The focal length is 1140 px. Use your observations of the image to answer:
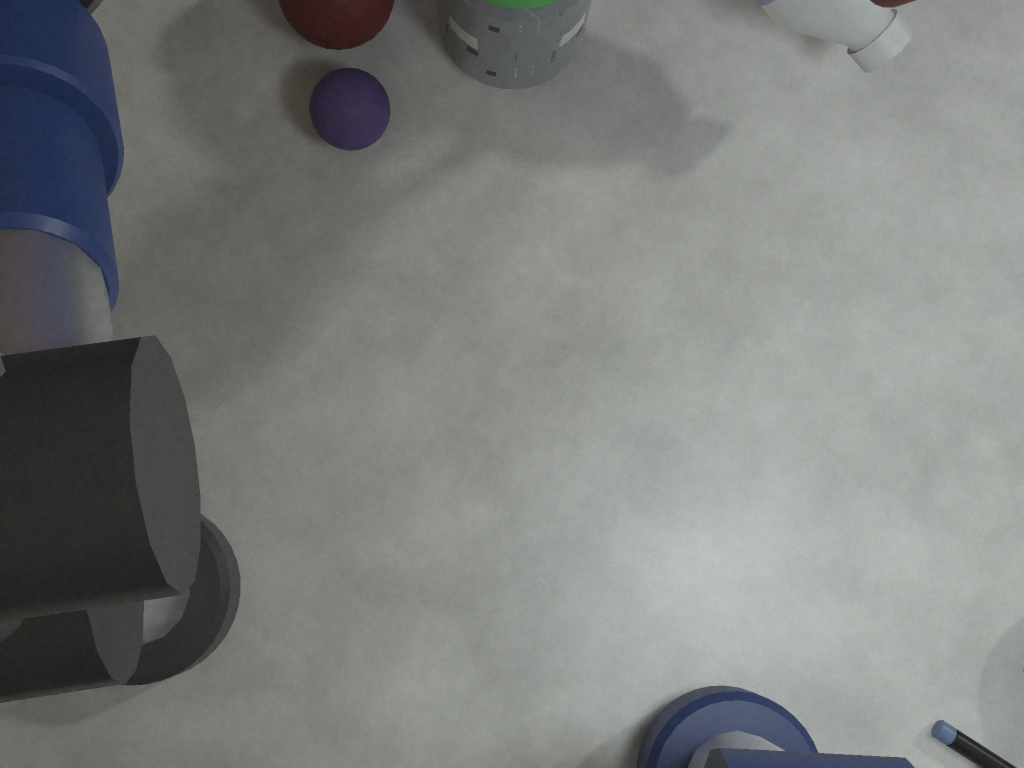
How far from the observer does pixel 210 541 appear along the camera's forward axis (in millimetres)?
553

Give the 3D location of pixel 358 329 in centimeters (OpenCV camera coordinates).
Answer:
(-8.2, -2.9, 60.7)

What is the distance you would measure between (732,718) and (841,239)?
0.867 feet

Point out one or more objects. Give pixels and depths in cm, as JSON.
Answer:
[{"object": "ball", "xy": [349, 109], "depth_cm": 58.3}]

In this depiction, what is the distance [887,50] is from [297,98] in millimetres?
310

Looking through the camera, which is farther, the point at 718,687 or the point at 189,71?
the point at 189,71

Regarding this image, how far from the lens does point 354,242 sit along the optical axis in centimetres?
61.4

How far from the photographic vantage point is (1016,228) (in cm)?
63.3

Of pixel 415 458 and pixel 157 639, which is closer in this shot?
pixel 157 639

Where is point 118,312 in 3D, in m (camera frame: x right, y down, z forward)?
(-0.208, -0.038, 0.602)

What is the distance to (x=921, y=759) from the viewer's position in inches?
23.01

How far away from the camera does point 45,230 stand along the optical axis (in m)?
0.322

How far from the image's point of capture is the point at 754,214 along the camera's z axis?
627 mm

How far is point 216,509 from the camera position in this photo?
588 mm

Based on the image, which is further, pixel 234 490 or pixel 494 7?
pixel 234 490

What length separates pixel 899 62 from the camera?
2.117 feet

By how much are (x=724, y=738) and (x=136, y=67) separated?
46.6cm

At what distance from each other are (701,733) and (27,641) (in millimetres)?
319
